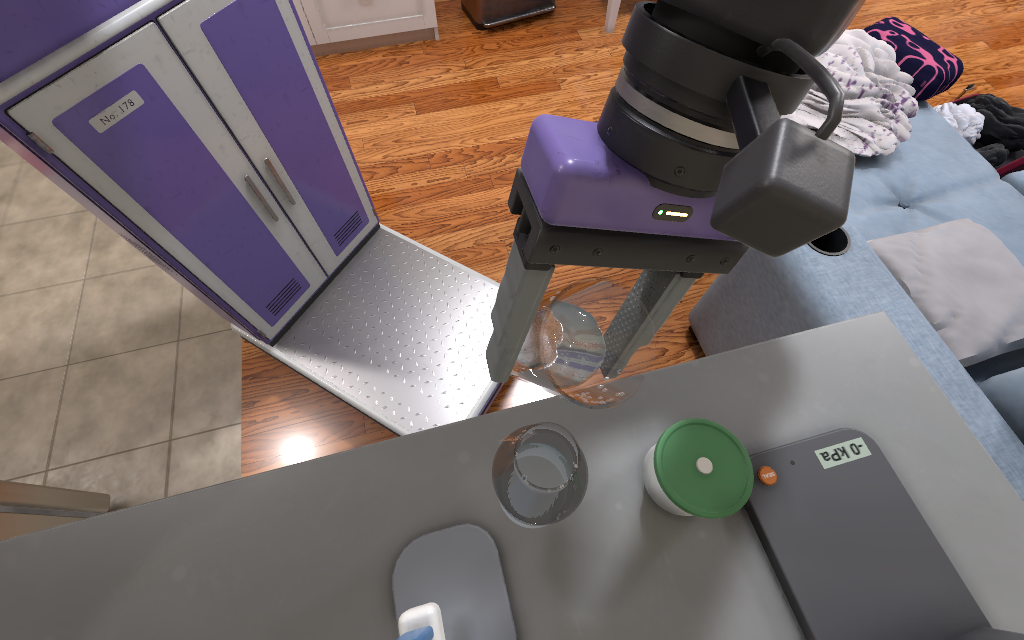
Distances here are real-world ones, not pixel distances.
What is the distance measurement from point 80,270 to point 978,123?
3.223 m

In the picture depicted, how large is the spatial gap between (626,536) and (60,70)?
92.9 centimetres

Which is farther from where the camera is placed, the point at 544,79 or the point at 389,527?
the point at 544,79

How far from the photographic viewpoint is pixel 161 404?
135.0 centimetres

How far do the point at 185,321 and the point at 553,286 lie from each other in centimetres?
123.7

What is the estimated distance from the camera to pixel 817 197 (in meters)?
0.106

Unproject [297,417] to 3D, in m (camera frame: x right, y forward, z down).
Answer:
(-0.643, 1.334, 0.292)

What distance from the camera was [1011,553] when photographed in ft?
1.539

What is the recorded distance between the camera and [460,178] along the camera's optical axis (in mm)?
1772

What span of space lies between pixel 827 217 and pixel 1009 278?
4.191 ft

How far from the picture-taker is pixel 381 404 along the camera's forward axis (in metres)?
1.160

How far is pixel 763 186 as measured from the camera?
0.106m

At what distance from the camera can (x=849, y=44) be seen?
1.244 metres

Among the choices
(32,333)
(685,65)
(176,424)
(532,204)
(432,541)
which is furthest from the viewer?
(32,333)

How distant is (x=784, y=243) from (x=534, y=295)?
122mm

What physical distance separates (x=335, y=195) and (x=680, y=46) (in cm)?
116.5

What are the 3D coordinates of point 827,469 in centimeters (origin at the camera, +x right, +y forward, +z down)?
(34.6, 48.7, 16.4)

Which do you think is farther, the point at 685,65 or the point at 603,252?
the point at 603,252

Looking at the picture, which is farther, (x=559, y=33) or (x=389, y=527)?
(x=559, y=33)

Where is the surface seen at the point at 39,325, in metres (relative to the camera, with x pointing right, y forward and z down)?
(-1.559, 1.468, 0.018)

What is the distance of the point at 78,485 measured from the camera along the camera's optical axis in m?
1.244

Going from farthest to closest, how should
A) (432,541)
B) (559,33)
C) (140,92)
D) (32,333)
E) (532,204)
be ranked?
1. (559,33)
2. (32,333)
3. (140,92)
4. (432,541)
5. (532,204)

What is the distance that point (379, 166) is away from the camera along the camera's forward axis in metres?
1.799
